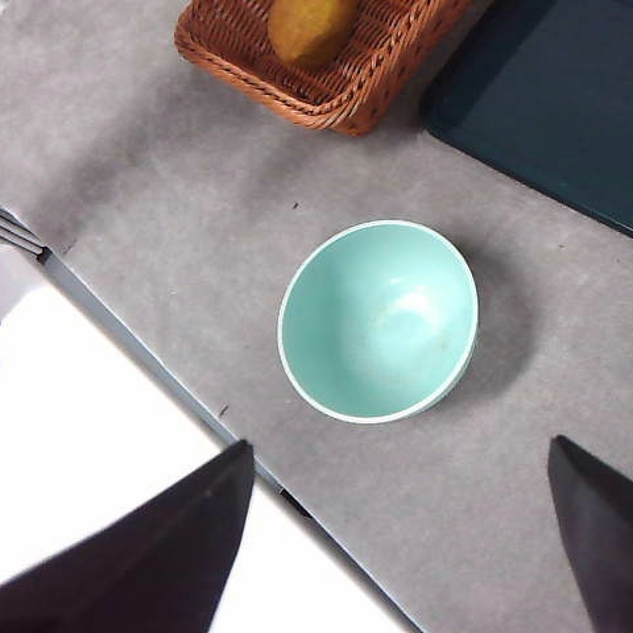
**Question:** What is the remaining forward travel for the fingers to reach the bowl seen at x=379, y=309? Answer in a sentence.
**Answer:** In the gripper's forward direction, the gap from the tips to the bowl seen at x=379, y=309 measures 261 millimetres.

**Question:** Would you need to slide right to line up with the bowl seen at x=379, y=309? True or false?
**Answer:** False

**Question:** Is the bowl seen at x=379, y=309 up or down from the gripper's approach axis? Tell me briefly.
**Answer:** You'd move down.

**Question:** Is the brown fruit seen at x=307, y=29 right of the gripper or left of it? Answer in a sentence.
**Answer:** With the gripper as reference, the brown fruit seen at x=307, y=29 sits to the left.

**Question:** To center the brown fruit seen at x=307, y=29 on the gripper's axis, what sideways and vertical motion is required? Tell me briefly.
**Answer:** Move the gripper 65 millimetres left and 108 millimetres up.

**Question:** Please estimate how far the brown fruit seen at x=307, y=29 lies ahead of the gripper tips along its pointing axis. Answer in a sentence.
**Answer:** The along-axis distance from the fingertips to the brown fruit seen at x=307, y=29 works out to 366 millimetres.

